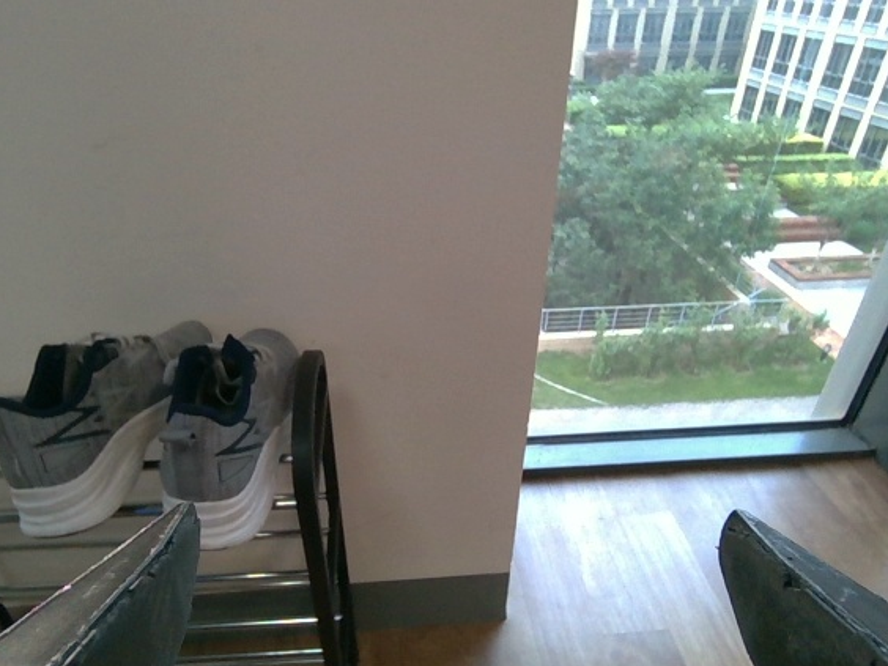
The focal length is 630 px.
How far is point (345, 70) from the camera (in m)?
0.527
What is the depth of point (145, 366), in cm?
50.9
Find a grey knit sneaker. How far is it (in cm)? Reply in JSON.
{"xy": [71, 441], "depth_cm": 46.9}
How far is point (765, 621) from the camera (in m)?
0.088
